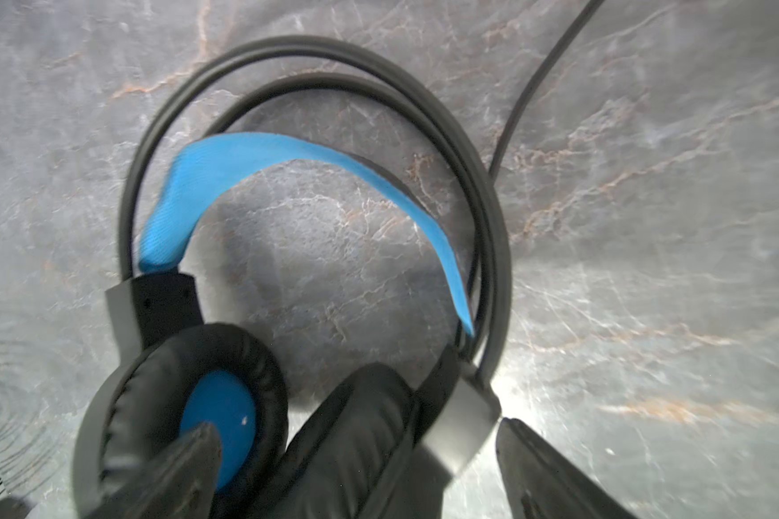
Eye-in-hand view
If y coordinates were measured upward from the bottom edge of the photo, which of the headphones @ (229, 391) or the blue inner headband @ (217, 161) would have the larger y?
the blue inner headband
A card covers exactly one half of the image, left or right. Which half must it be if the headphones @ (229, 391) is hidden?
left
